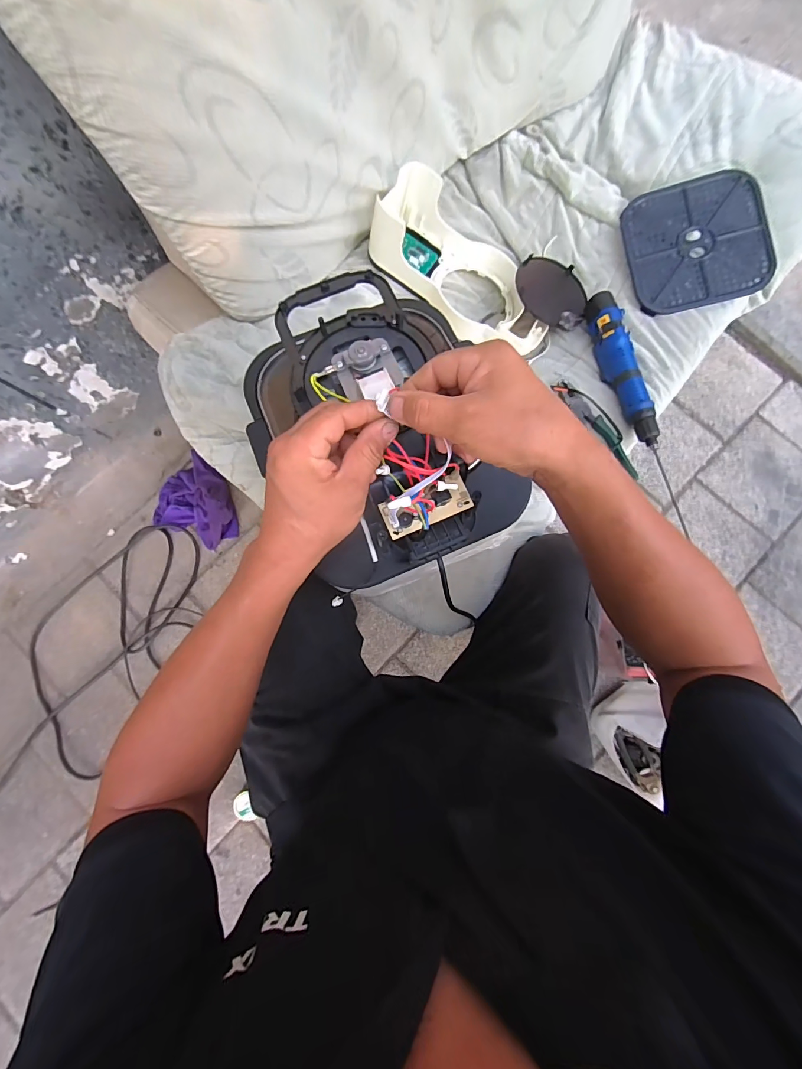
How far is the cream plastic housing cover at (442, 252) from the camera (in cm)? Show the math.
Edge pixels: (387, 191), (531, 359)
Physical span ≈ 36.3 cm
Apparent span = sqrt((531 - 387)^2 + (359 - 191)^2) = 221 px
Focal length ≈ 390 px
Depth = focal length * physical span / apparent span = 390 * 36.3 / 221 = 64.1 cm
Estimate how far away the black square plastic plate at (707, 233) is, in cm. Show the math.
Edge pixels: (626, 263), (769, 226)
Physical span ≈ 24.7 cm
Apparent span = sqrt((769 - 626)^2 + (263 - 226)^2) = 148 px
Depth = focal length * physical span / apparent span = 390 * 24.7 / 148 = 65.1 cm
